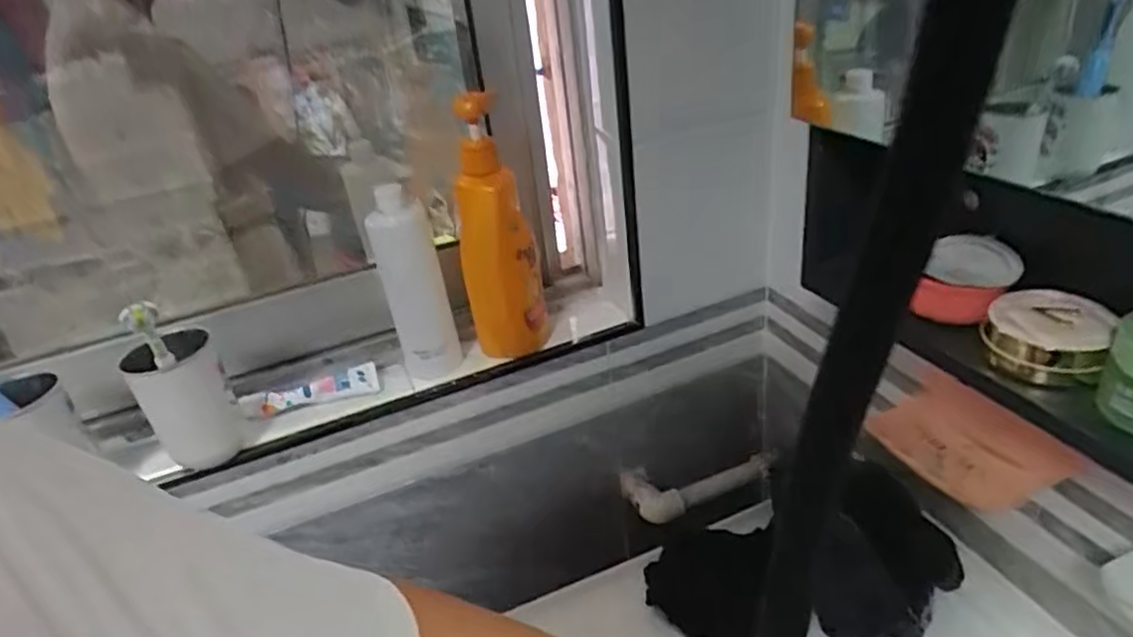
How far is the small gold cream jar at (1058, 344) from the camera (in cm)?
46.4
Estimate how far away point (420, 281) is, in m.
0.72
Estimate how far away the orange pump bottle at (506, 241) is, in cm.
78.9
